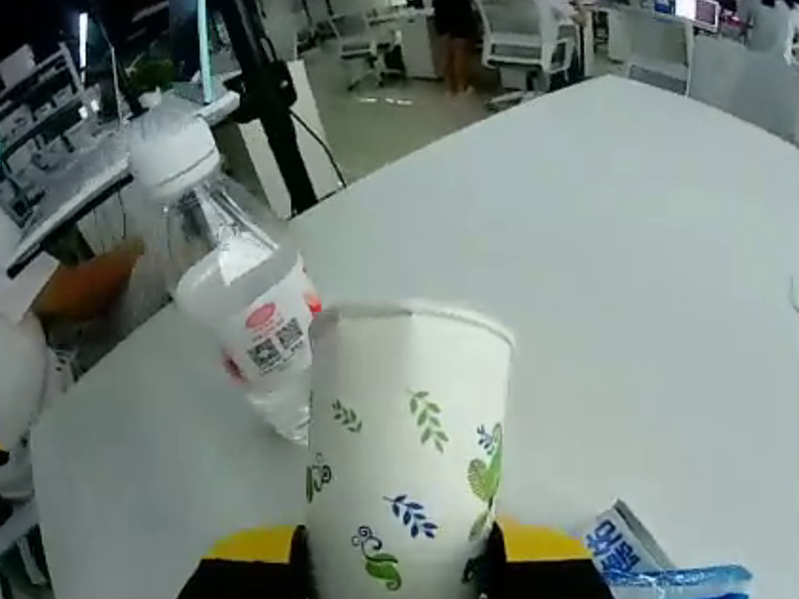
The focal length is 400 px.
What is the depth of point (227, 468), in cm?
22.4
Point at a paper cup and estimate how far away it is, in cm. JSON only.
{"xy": [411, 375], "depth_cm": 8.9}
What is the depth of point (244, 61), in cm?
36.5
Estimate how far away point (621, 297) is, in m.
0.251
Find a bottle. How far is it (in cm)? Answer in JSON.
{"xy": [234, 270], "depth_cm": 13.7}
